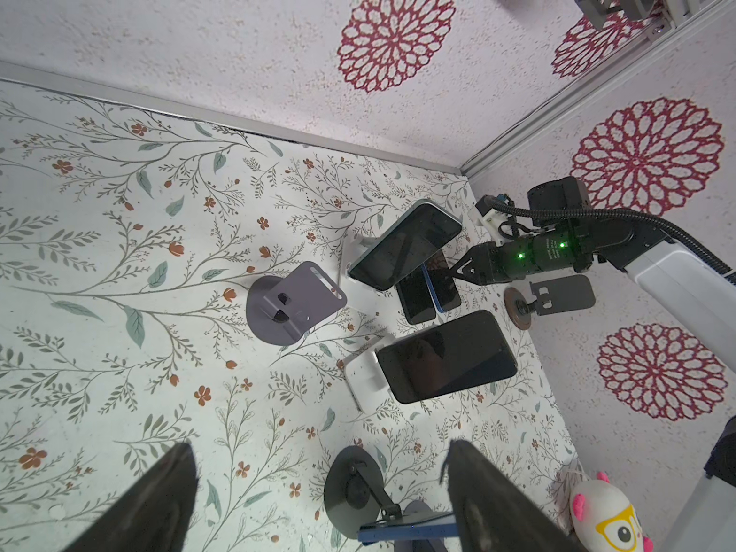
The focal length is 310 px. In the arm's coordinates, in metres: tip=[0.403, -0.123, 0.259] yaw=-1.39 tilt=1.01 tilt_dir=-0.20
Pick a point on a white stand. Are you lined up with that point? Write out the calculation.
White stand: pixel (362, 378)
Spot straight below the gripper: (182, 446)
Error right in the picture ≈ 0.210 m
Error up in the picture ≈ 0.070 m
Picture right, in the arm's axes = (cos(yaw), sin(yaw)) = (cos(-1.39), sin(-1.39)) = (0.180, -0.984)
Picture up, in the arm's axes = (-sin(yaw), cos(yaw)) = (0.984, 0.180)
Move = error right × picture right + error up × picture up = 0.210 × (0.180, -0.984) + 0.070 × (0.984, 0.180) = (0.107, -0.194) m
Target = tip + move = (0.403, -0.123) + (0.107, -0.194) = (0.510, -0.317) m
Distance to move = √(0.107² + (-0.194)²) = 0.222 m
Lined up (within 0.02 m)? 0.222 ≥ 0.02, so no
